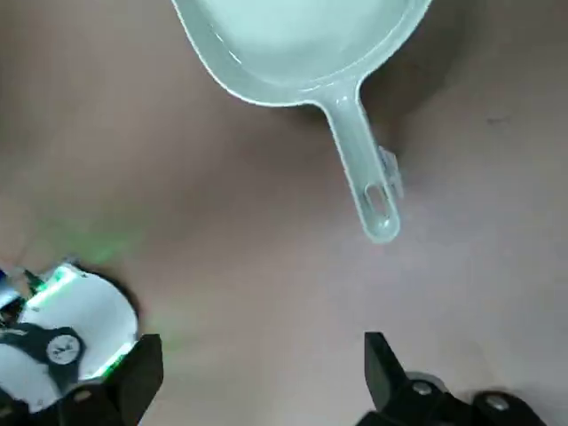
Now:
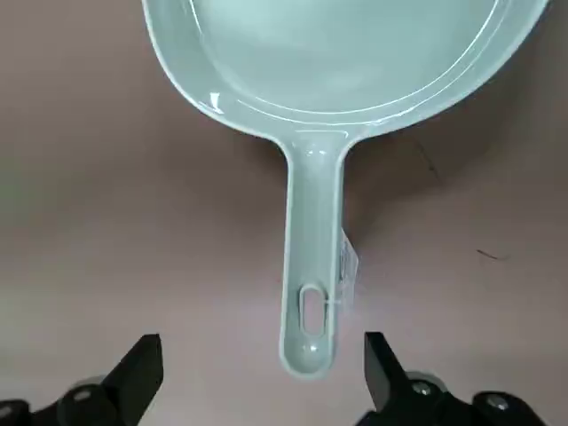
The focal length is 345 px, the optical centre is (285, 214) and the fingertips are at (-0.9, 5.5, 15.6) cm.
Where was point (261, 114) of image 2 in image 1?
[297, 91]
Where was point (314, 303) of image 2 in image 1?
[376, 194]
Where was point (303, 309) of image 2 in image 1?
[371, 200]
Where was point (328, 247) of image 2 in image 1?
[371, 155]
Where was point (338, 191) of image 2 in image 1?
[364, 119]
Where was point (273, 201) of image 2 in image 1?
[323, 148]
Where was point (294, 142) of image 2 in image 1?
[324, 98]
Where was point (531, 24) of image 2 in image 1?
out of view
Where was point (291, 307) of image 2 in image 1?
[363, 204]
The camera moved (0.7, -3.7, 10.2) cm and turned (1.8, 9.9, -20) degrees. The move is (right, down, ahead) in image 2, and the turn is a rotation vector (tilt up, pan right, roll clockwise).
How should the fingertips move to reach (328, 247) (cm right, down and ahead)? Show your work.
Same point in image 1: (371, 155)
Lens distortion: small
Without the rotation = (371, 155) rotated by (-1.8, -9.9, 20) degrees = (323, 189)
Shift in y = 189 - 247 = -58 px
Pixels from centre = 189 - 214 = -25 px
Depth = (focal length * move down - pixels from centre * move ahead) / shift = (345 * (-3.7) - (-25) * 10.2) / (-58) = (-1276.5 - (-255)) / (-58) = -1021.5 / (-58) = 17.6 cm
Right of the camera = (x - centre x) * depth / focal length = (328 - 285) * 17.6 / 345 = 2.2 cm
Down from the camera = (y - centre y) * depth / focal length = (247 - 214) * 17.6 / 345 = 1.7 cm
From the fingertips = (right, down, depth) - fingertips = (2.2, 1.7, 17.6) - (-0.9, 5.5, 15.6) = (3.1, -3.8, 2.0) cm
Is that point where the fingertips would close? no
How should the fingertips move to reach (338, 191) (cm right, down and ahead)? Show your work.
Same point in image 1: (364, 119)
Lens distortion: small
Without the rotation = (364, 119) rotated by (-1.8, -9.9, 20) degrees = (328, 154)
Shift in y = 154 - 191 = -37 px
Pixels from centre = 154 - 214 = -60 px
Depth = (focal length * move down - pixels from centre * move ahead) / shift = (345 * (-3.7) - (-60) * 10.2) / (-37) = (-1276.5 - (-612)) / (-37) = -664.5 / (-37) = 18.0 cm
Right of the camera = (x - centre x) * depth / focal length = (338 - 285) * 18.0 / 345 = 2.8 cm
Down from the camera = (y - centre y) * depth / focal length = (191 - 214) * 18.0 / 345 = -1.2 cm
From the fingertips = (right, down, depth) - fingertips = (2.8, -1.2, 18.0) - (-0.9, 5.5, 15.6) = (3.7, -6.7, 2.4) cm
Is that point where the fingertips would close? no
